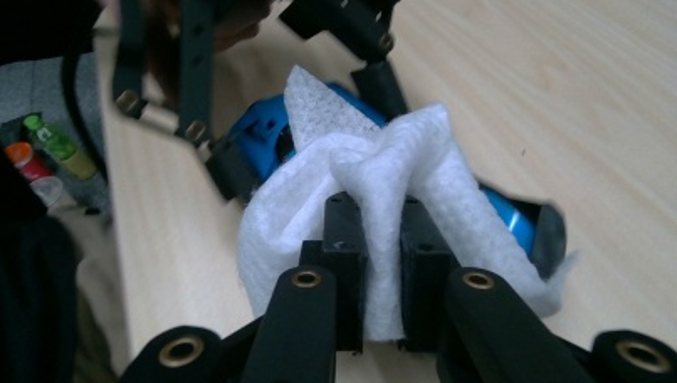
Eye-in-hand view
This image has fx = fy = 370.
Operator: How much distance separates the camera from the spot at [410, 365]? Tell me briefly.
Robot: I'd say 13.0cm.
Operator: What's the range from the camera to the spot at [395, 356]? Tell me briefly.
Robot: Maybe 13.2cm.
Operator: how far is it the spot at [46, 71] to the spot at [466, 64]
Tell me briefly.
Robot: Best guess: 158.8cm.
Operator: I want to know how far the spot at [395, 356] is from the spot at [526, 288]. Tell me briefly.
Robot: Approximately 6.2cm.
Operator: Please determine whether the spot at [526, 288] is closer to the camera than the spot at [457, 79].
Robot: Yep
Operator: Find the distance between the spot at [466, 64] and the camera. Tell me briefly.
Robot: About 22.1cm.
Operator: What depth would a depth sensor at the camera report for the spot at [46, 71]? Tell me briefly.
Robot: 128.6cm from the camera.
